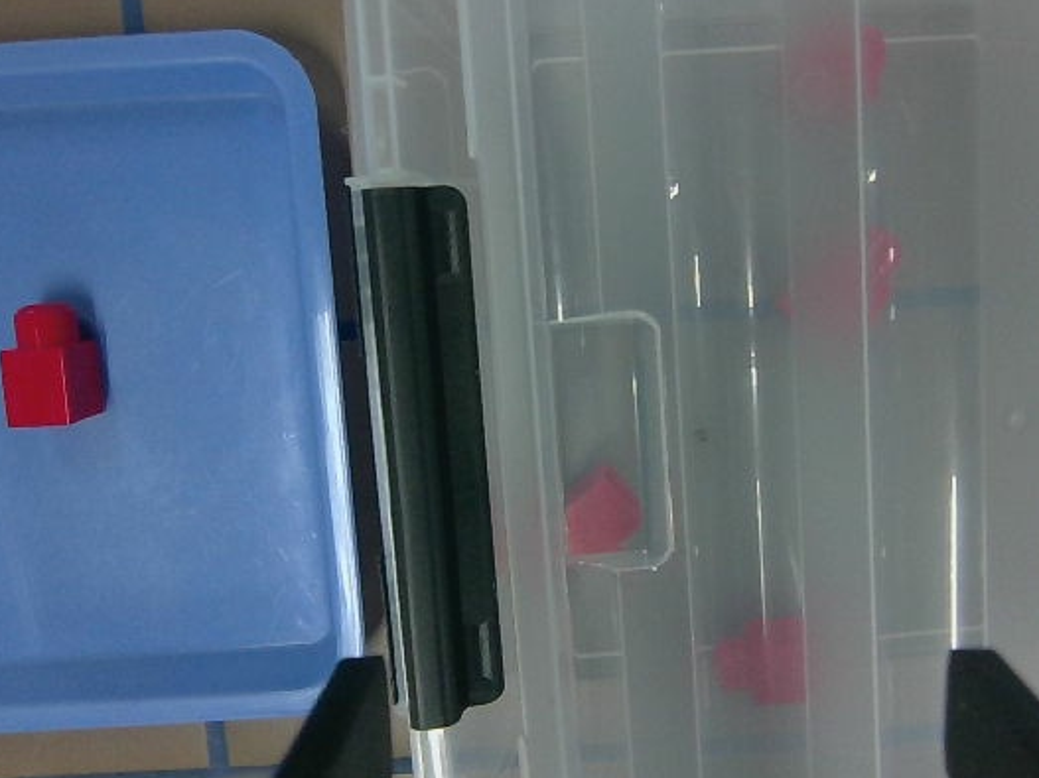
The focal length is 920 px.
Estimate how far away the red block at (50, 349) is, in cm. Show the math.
Real span ≈ 5.7 cm
Endpoints: (45, 302), (59, 425)
Apparent span = sqrt((59 - 45)^2 + (425 - 302)^2) = 124 px
Depth = focal length * real span / apparent span = 920 * 5.7 / 124 = 42.3 cm
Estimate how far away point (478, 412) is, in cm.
26.4
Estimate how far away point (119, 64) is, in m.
0.387
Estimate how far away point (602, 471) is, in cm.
43.5
